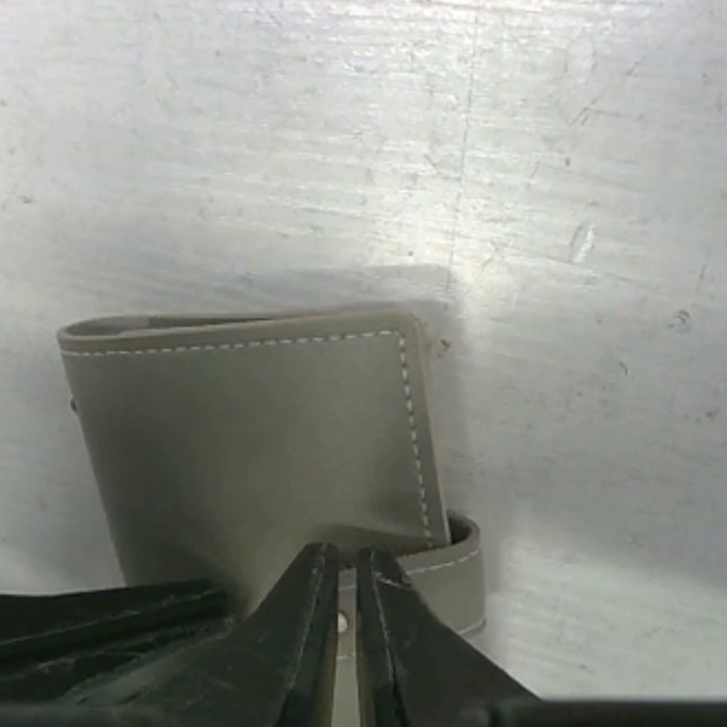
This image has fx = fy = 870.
Teleop check — nudging the hand 0.7 inches forward, would it still be short of the grey card holder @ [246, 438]?
[A] Yes
[B] No
Answer: A
how much left or right till im lined up with the grey card holder
Use inches.
Answer: left: 0.8 inches
